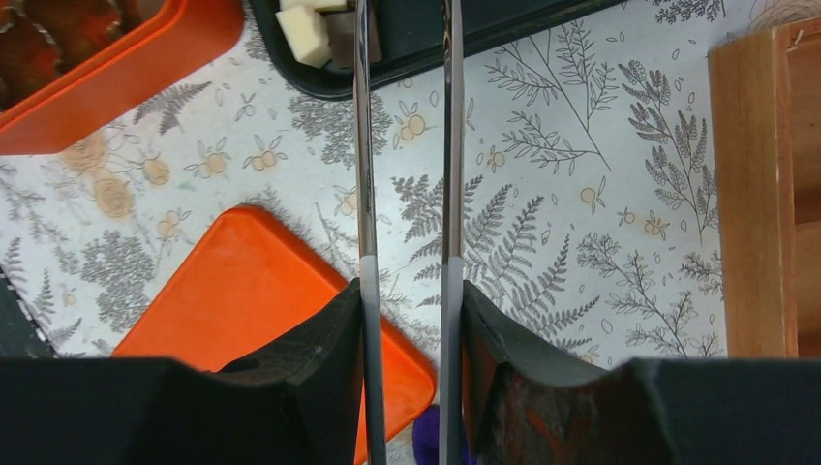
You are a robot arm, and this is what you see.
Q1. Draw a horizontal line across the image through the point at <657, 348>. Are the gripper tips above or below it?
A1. above

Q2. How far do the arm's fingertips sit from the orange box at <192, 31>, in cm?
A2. about 17.9 cm

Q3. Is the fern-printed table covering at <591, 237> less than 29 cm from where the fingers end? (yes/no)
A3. yes

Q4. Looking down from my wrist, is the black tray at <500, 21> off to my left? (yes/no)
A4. no

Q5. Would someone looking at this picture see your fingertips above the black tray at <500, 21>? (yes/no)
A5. no

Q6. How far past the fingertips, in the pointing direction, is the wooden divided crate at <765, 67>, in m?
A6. about 0.090 m

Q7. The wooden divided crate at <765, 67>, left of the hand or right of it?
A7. right

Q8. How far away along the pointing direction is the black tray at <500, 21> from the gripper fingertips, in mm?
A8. about 155 mm

